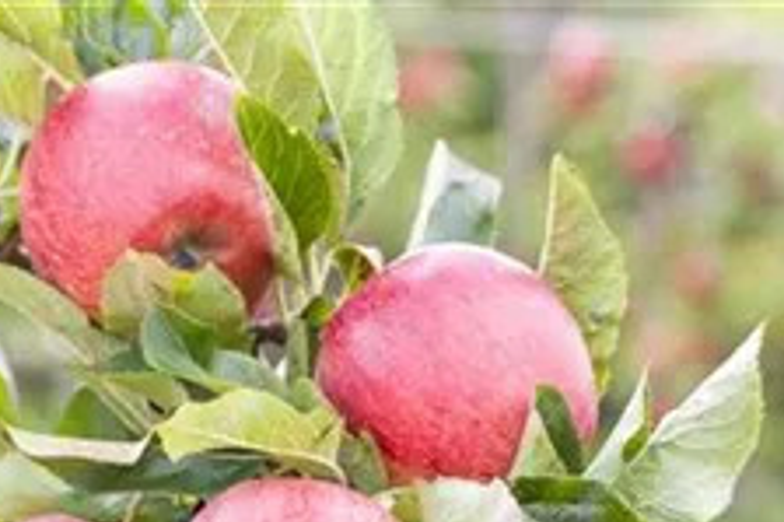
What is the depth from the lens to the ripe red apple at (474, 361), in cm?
148.6
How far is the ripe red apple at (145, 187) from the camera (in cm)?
152.4
